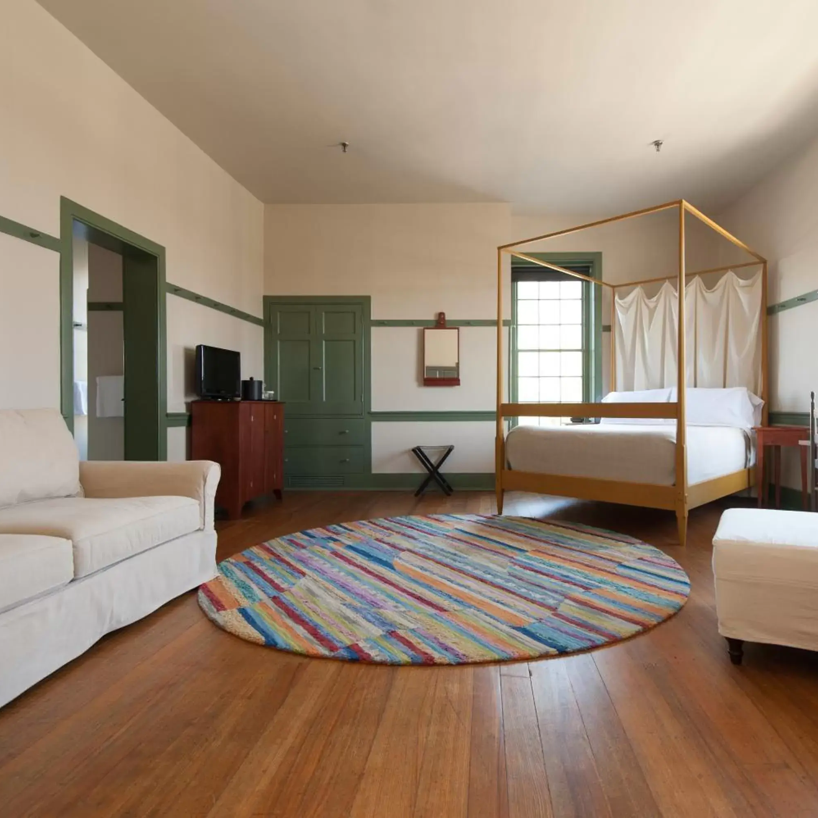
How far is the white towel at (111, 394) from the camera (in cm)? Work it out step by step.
Edge pixels: (109, 375), (109, 417)
True span ≈ 35.1 cm
Apparent span = 417 - 375 = 42 px
Focal length ≈ 500 px
Depth = focal length × true span / apparent span = 500 × 35.1 / 42 = 417.9 cm
